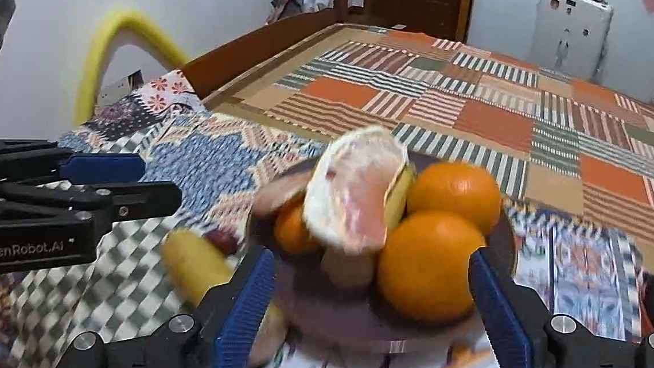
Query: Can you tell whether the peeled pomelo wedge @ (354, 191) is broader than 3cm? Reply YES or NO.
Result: YES.
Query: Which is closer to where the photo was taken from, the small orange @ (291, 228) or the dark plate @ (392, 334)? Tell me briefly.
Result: It looks like the dark plate is nearer.
